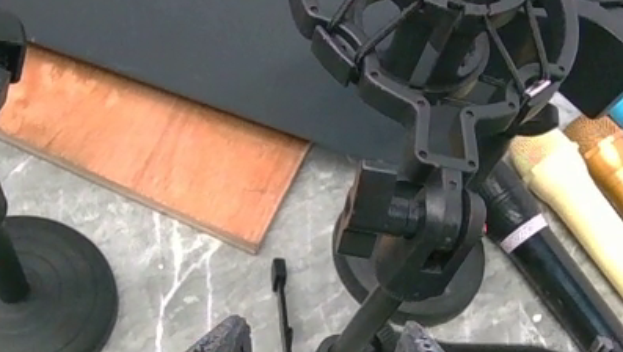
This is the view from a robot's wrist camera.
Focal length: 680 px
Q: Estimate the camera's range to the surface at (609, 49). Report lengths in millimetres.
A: Roughly 283 millimetres.
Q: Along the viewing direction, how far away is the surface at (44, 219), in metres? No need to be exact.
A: The depth is 0.42 metres.
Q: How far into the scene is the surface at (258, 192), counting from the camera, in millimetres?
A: Its depth is about 465 millimetres.
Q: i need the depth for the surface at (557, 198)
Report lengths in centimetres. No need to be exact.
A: Depth: 50 centimetres.
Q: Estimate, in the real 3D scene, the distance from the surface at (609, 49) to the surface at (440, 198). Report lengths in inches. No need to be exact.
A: Around 6 inches, point to point.
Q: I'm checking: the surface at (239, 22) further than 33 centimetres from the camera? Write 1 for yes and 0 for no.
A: 1
